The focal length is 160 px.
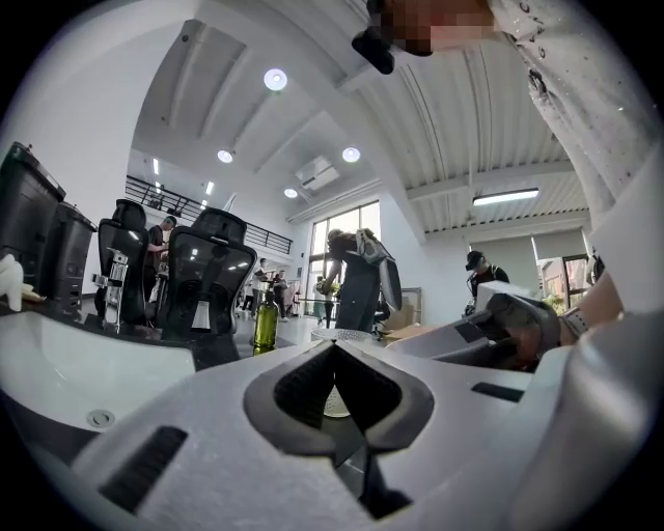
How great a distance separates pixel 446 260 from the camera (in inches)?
138.89

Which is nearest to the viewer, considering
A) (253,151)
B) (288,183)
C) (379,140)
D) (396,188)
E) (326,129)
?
(379,140)

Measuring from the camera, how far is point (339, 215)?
5.359 metres

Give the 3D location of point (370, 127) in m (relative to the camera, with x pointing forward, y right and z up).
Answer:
(1.450, 0.438, 1.606)

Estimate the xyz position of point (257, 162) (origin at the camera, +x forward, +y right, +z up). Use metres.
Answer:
(4.170, -2.392, 3.255)

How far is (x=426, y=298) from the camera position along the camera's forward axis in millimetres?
3605

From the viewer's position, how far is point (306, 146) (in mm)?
3719

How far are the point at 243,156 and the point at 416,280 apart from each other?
247.25 inches

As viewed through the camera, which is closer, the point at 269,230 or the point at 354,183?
the point at 354,183

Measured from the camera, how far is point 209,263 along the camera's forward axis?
72.6cm

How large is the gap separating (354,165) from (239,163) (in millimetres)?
3737

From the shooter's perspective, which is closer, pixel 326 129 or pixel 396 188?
pixel 396 188

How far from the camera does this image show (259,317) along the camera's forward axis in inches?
15.29

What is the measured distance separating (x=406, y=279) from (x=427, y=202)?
2.040 meters

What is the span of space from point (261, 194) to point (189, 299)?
552.6 cm

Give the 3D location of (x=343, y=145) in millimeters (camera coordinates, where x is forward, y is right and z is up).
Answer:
(3595, 285, 3189)

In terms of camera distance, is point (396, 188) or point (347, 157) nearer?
point (396, 188)

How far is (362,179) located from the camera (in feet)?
14.613

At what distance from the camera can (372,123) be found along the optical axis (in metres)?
1.473

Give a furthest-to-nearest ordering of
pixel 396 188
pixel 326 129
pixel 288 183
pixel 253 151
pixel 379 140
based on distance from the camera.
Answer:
pixel 288 183 → pixel 253 151 → pixel 326 129 → pixel 396 188 → pixel 379 140

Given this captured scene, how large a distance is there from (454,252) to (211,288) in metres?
4.708

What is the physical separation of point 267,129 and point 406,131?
3.631 m

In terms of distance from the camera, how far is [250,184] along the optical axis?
474.3 centimetres
